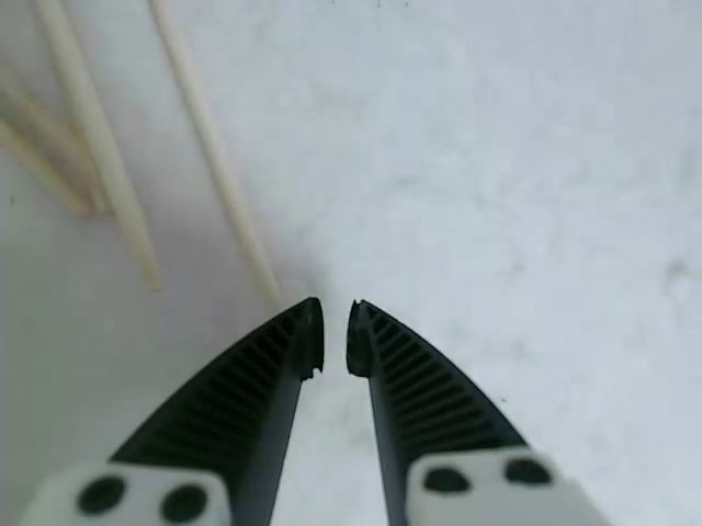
- The chopstick at (214, 164) is how far from the camera?
- ~14.8 cm
- What is the distance between the camera and pixel (89, 22)?
- ~14.0 cm
- Find the distance between pixel (368, 453) and the camera.
- ~15.6 cm
- Estimate how far from the lens pixel (478, 217) is.
- ~16.8 cm
